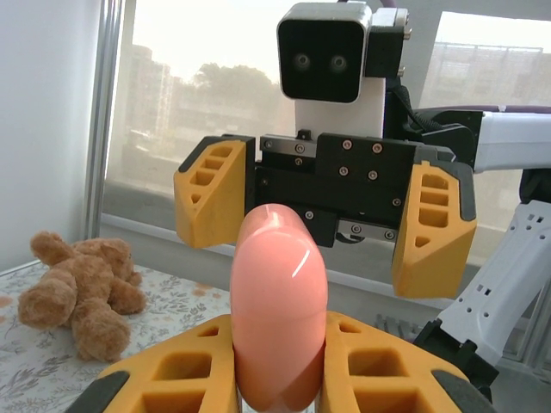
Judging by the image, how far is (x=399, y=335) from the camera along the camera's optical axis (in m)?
0.691

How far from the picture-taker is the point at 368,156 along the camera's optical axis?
180 mm

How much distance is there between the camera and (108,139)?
83.0 cm

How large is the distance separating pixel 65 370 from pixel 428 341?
0.462 m

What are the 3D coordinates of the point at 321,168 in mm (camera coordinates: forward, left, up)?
(192, -28, 22)

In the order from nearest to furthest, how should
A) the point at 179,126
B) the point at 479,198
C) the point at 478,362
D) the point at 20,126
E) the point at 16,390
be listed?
the point at 478,362 < the point at 16,390 < the point at 20,126 < the point at 479,198 < the point at 179,126

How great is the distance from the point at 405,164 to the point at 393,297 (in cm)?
67.8

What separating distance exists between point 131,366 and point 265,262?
0.032 metres

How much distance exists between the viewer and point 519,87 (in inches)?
26.98

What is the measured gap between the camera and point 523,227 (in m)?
0.397

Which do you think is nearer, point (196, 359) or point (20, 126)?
point (196, 359)

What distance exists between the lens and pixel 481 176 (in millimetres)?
726

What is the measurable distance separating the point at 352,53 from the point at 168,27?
0.789 m

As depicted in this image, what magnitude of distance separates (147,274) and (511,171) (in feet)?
2.684

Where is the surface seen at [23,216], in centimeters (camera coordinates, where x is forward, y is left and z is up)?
(71.2, 52.7, -2.1)

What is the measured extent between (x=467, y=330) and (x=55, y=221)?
33.49 inches

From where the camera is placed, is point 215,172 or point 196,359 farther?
point 215,172

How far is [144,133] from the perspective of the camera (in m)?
0.860

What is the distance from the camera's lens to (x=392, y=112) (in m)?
0.263

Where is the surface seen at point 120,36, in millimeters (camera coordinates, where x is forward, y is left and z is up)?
(785, 355, 398)

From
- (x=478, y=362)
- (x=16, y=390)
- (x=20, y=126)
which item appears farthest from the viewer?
(x=20, y=126)

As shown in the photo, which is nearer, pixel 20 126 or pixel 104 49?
pixel 20 126

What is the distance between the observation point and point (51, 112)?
28.24 inches
